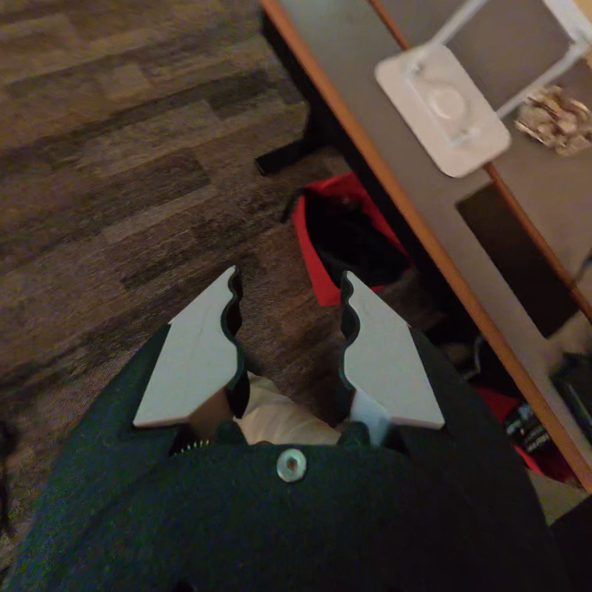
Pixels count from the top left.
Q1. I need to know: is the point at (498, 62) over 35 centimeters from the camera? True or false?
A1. True

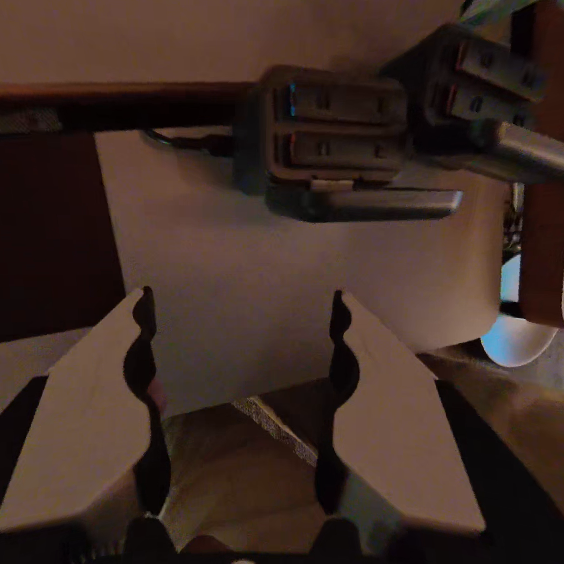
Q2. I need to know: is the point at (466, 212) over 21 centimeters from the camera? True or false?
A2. True

